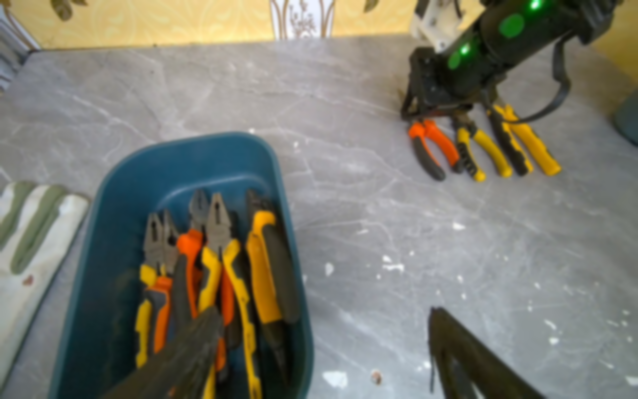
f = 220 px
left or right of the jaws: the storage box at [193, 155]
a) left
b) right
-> a) left
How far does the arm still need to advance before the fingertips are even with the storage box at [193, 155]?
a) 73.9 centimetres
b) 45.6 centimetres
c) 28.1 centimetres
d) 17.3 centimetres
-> d) 17.3 centimetres
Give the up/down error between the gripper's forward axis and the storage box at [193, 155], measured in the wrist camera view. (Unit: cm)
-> up: 1.1 centimetres
